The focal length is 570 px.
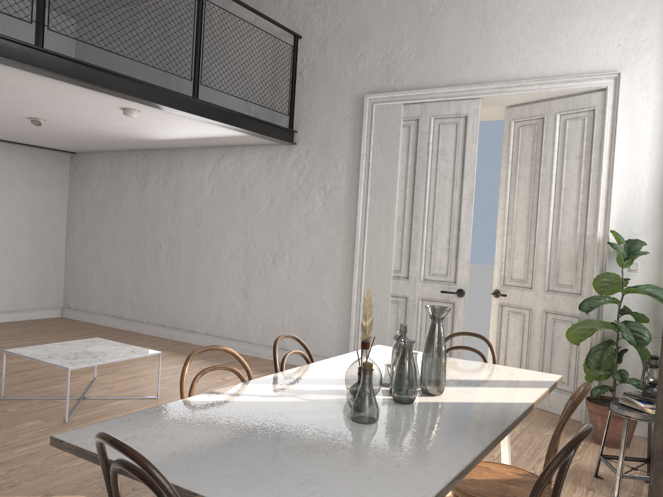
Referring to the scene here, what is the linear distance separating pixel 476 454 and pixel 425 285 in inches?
151

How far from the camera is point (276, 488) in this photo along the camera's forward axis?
4.88 feet

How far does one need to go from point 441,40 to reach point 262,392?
14.2ft

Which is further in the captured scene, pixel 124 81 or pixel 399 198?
pixel 399 198

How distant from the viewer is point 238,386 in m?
2.44

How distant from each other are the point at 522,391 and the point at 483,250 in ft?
149

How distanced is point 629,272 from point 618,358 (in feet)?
2.40

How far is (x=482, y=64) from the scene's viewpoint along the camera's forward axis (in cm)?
532

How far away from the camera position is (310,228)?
6310 mm

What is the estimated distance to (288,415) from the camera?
209cm

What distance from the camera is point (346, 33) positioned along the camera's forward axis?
6.09m

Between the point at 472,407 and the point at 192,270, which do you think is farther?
the point at 192,270

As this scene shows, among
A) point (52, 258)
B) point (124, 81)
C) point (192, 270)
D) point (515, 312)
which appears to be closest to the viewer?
point (124, 81)

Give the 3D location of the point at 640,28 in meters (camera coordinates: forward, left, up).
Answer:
(4.64, -2.50, 1.82)

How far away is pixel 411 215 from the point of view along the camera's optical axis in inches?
225

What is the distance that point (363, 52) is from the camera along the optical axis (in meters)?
5.98

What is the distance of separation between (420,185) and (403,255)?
28.4 inches

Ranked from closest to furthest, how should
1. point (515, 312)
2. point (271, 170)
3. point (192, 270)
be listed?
point (515, 312) < point (271, 170) < point (192, 270)

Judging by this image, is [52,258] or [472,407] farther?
[52,258]

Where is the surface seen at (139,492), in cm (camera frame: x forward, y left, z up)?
(310, 104, -129)

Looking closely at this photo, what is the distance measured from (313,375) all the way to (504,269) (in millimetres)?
3398

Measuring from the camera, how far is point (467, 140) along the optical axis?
541 cm

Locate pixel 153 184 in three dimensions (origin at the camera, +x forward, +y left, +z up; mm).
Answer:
(7637, 2364, 914)
